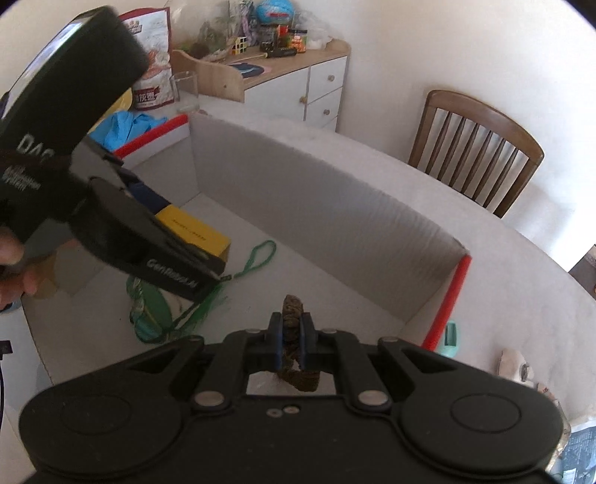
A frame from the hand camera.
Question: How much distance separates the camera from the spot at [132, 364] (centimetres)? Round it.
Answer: 7 cm

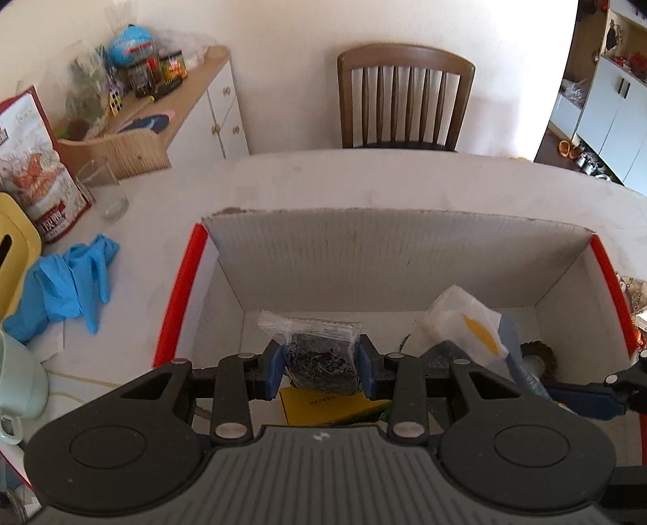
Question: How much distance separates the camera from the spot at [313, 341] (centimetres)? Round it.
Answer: 14 cm

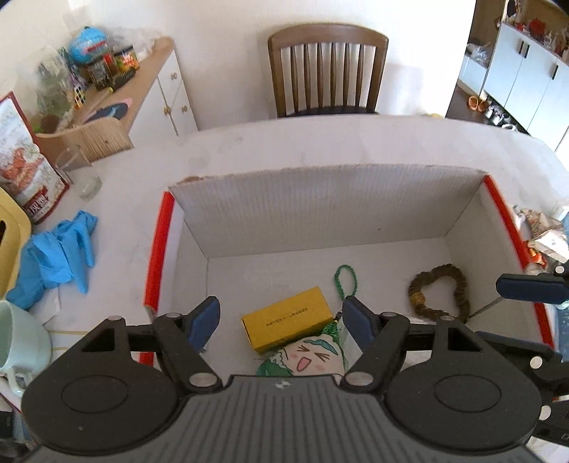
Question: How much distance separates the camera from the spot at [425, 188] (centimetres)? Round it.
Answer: 20 cm

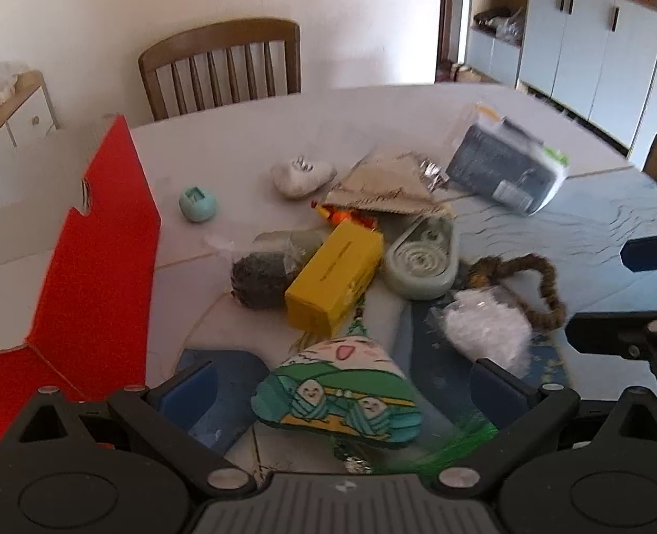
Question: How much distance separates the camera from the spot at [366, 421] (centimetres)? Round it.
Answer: 17 cm

